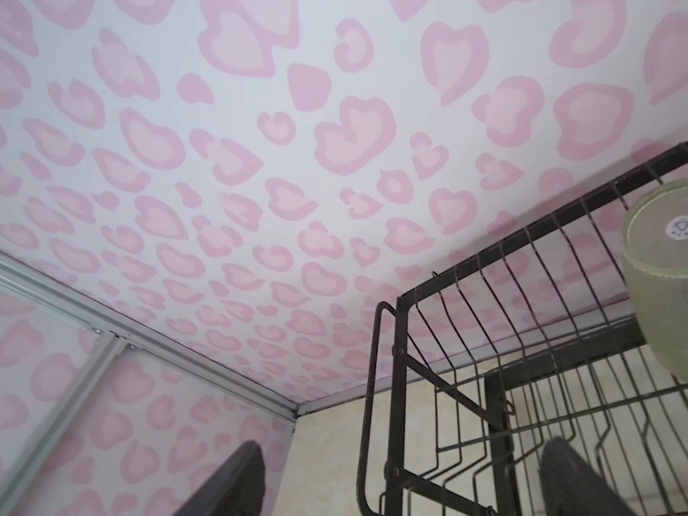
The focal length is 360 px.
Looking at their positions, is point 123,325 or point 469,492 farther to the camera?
point 123,325

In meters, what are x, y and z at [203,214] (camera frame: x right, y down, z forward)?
(-0.181, -0.055, 0.512)

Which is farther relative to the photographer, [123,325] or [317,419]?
[317,419]

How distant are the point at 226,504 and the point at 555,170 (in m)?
0.381

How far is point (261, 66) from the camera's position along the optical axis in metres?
0.358

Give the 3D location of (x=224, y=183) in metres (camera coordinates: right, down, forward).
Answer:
(-0.142, -0.086, 0.467)

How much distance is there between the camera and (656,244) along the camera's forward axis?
0.150 m

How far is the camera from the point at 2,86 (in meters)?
0.447

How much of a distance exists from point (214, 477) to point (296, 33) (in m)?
0.337

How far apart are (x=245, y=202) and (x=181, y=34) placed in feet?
0.586

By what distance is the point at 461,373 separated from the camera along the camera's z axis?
55.4 cm

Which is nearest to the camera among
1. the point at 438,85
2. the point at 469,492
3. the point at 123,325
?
the point at 438,85

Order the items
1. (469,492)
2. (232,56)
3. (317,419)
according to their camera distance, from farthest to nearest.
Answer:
(317,419), (469,492), (232,56)

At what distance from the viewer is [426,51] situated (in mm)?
304

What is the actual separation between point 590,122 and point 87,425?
2.757ft

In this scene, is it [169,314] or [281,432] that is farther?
[281,432]

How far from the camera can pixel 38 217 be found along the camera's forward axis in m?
0.590

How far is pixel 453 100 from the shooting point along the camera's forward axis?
324 mm

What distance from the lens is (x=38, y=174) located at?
0.530 m

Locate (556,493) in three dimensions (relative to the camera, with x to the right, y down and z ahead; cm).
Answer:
(5.0, 5.2, 7.7)

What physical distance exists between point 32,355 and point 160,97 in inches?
19.64

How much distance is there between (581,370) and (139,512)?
0.743 meters

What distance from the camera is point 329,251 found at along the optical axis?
507 millimetres
